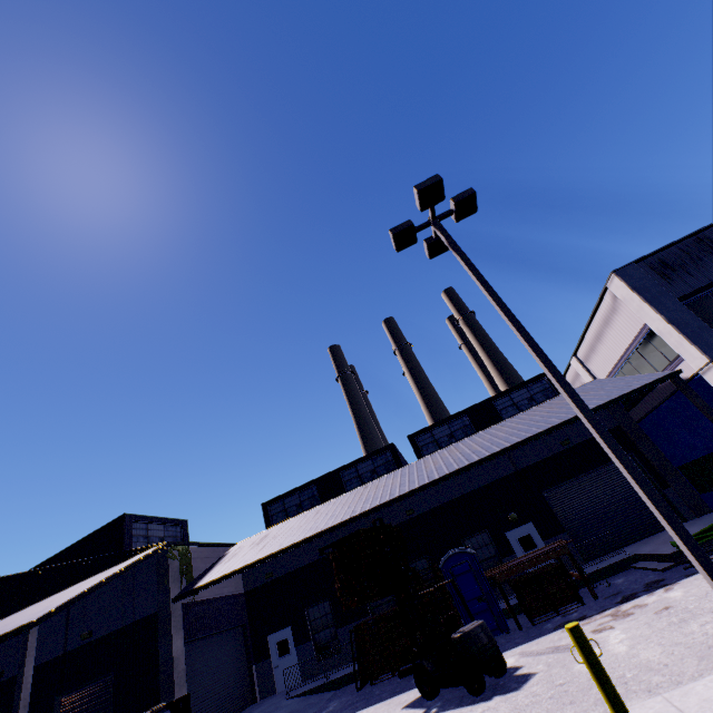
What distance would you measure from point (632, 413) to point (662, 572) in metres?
9.93

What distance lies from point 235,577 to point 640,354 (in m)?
24.8

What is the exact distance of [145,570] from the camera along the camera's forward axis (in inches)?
682

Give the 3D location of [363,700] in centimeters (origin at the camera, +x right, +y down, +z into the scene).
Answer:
(24, 1162, 1205)

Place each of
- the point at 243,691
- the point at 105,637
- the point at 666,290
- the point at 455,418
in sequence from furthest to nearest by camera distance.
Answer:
the point at 455,418 > the point at 243,691 > the point at 105,637 > the point at 666,290

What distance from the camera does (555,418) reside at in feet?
52.5

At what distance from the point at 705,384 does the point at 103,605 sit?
28.2 m

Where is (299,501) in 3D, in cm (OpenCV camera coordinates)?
(-418, 1060, 2600)

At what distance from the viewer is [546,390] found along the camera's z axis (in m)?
24.5

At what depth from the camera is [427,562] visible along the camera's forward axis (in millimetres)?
19328

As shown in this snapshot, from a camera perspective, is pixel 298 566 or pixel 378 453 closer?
pixel 298 566

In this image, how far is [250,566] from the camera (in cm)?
1582

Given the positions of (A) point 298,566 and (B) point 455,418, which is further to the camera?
(B) point 455,418

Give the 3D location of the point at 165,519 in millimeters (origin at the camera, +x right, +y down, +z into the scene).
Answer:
(-11899, 10165, 22203)

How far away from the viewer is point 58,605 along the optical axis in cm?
1216

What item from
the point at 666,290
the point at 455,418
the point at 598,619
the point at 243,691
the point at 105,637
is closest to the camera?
the point at 598,619

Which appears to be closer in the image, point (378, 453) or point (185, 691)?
point (185, 691)

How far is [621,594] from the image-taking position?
37.6ft

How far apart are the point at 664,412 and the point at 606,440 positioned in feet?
50.0

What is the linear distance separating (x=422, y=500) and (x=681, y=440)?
12874 mm

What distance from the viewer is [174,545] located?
17859 millimetres

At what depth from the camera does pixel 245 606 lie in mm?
20812

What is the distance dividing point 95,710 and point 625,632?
2080 centimetres
